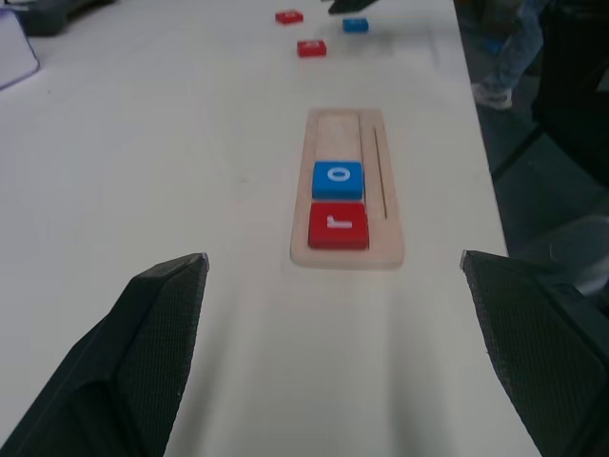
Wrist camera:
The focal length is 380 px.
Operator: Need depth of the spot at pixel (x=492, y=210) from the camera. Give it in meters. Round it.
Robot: 0.23 meters
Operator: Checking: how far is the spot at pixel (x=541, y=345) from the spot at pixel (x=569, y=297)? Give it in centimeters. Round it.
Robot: 1 centimeter
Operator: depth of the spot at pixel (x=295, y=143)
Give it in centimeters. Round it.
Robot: 28 centimeters
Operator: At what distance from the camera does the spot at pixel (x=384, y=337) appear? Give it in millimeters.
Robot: 173 millimeters
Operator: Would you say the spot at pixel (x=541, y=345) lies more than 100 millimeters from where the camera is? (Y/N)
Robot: N
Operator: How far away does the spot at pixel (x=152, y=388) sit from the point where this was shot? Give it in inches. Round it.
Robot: 3 inches
